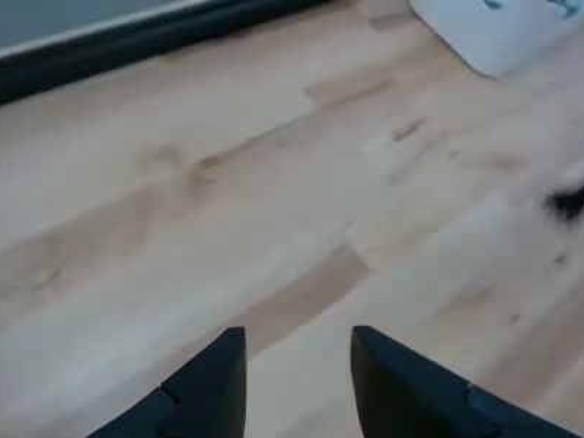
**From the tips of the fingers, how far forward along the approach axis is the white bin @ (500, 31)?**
The along-axis distance from the fingertips to the white bin works out to 35.2 cm.

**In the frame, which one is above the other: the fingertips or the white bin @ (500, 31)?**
The white bin @ (500, 31) appears above the fingertips in the frame.

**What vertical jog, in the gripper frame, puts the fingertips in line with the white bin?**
The vertical component of the white bin's offset from the gripper axis, in the wrist image, is 10.9 cm up.

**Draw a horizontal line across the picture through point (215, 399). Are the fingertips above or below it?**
The fingertips appear above point (215, 399) in the picture.

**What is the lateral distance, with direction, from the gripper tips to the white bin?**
Compared with the fingertips, the white bin sits off to the side by 19.9 cm to the right.

